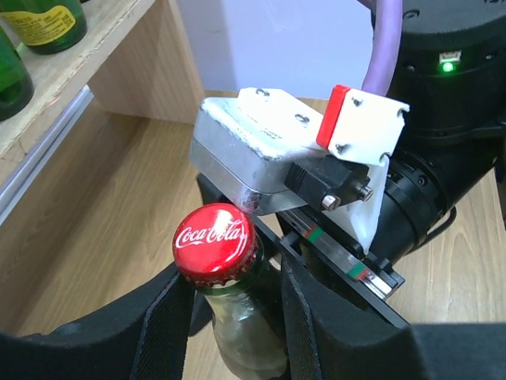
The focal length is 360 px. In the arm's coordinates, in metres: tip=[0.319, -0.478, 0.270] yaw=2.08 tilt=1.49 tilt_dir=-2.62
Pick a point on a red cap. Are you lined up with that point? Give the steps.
Red cap: pixel (215, 239)
Going straight down, the gripper lands at: (236, 261)
Gap right in the image ≈ 0.001 m
Gap up in the image ≈ -0.013 m (measured in the arm's xy plane; from this camera angle, the point appears above the landing spot)
Image right, in the arm's axes = (cos(yaw), sin(yaw)) = (cos(2.08), sin(2.08)) = (-0.487, 0.873)
Image up, in the arm's axes = (-sin(yaw), cos(yaw)) = (-0.873, -0.487)
Move = gap right · image right + gap up · image up = 0.001 · (-0.487, 0.873) + (-0.013) · (-0.873, -0.487) = (0.011, 0.007) m
Goal = tip + move = (0.319, -0.478) + (0.011, 0.007) = (0.330, -0.471) m
Length of the move = √(0.011² + 0.007²) = 0.013 m
Lined up (within 0.02 m)? 0.013 < 0.02, so yes
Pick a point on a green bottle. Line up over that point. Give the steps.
Green bottle: pixel (46, 17)
Going straight down, the gripper lands at: (236, 261)
Gap right in the image ≈ -0.160 m
Gap up in the image ≈ 0.229 m
Image right, in the arm's axes = (cos(yaw), sin(yaw)) = (cos(2.08), sin(2.08)) = (-0.487, 0.873)
Image up, in the arm's axes = (-sin(yaw), cos(yaw)) = (-0.873, -0.487)
Move = gap right · image right + gap up · image up = -0.160 · (-0.487, 0.873) + 0.229 · (-0.873, -0.487) = (-0.122, -0.251) m
Goal = tip + move = (0.319, -0.478) + (-0.122, -0.251) = (0.197, -0.729) m
Length of the move = √((-0.122)² + (-0.251)²) = 0.279 m
Lined up before the move (within 0.02 m)? 0.279 ≥ 0.02, so no
